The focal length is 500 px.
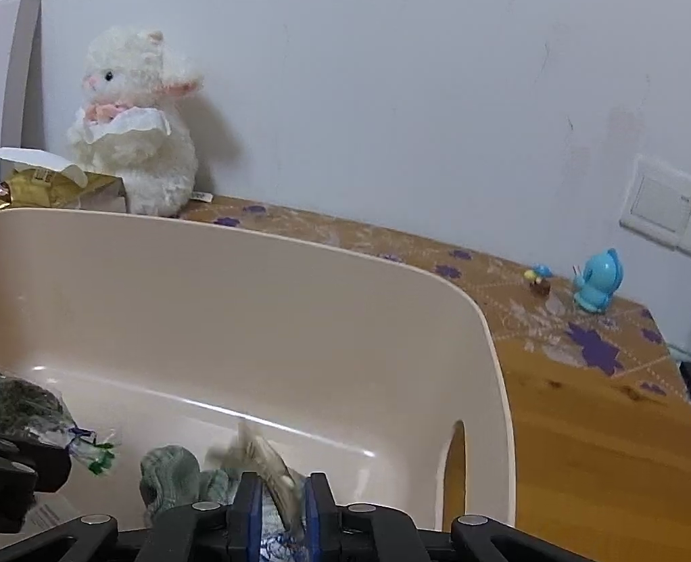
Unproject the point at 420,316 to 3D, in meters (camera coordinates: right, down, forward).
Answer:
(0.036, 0.017, 0.243)

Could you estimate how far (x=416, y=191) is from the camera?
1.914 feet

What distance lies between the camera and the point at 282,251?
0.25 meters

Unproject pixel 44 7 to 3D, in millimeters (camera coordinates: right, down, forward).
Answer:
(-399, -412, 547)

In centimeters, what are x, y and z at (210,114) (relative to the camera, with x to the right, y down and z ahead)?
(-16.0, -21.2, 59.0)

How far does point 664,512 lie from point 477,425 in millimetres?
225

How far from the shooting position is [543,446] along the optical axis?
1.040ft

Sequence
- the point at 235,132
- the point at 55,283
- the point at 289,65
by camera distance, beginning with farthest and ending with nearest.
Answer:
the point at 235,132 → the point at 289,65 → the point at 55,283

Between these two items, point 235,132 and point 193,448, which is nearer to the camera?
point 193,448

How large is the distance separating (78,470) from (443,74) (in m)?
0.50

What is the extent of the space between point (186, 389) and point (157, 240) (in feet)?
0.32

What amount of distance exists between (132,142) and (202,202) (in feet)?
0.46

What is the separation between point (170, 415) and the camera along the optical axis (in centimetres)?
28.3

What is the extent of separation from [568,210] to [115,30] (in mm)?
549

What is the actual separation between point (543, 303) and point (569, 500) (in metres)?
0.26

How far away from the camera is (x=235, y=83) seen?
566 millimetres

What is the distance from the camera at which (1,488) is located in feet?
0.33

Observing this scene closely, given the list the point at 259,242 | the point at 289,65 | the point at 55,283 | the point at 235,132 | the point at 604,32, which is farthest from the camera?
the point at 235,132

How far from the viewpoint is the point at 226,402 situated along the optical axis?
0.29 m

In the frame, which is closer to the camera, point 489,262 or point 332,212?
point 489,262

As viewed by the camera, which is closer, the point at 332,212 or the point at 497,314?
the point at 497,314

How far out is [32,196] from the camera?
44.5 cm

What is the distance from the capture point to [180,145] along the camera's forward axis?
544 millimetres
